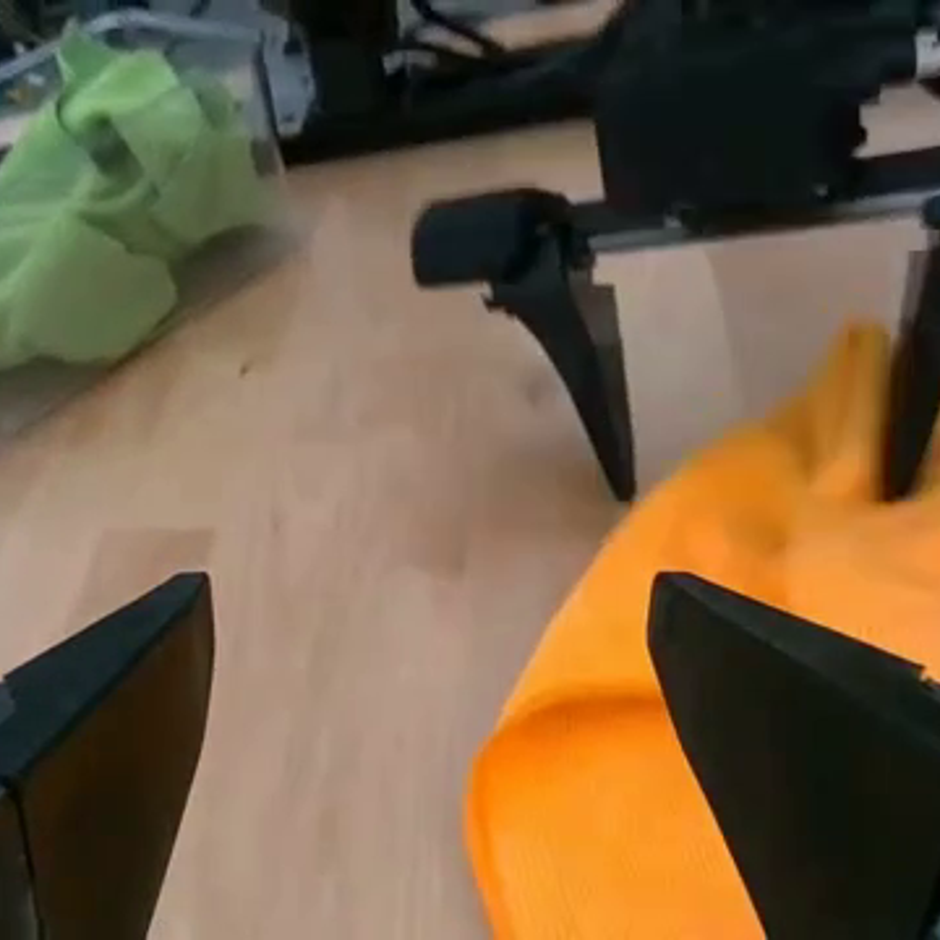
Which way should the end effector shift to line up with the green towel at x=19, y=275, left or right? Left
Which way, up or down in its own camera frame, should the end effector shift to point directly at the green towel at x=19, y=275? Up
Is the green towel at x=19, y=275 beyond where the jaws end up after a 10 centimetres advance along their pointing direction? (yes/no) Yes
